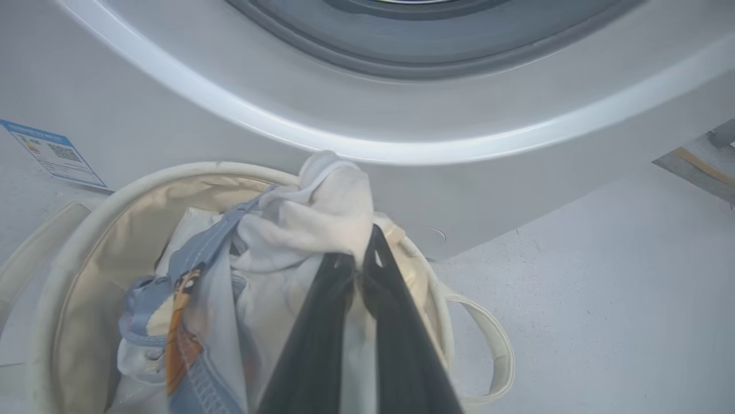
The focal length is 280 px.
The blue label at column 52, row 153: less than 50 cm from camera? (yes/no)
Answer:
Yes.
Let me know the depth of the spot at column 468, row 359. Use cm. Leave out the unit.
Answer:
50.1
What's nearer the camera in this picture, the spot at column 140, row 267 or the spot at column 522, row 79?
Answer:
spot at column 522, row 79
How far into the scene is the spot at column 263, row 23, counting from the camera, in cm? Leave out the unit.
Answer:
19.8
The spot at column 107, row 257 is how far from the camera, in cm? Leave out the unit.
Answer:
22.4
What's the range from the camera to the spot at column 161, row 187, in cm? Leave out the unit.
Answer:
25.0
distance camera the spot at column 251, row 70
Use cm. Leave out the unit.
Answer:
22.4
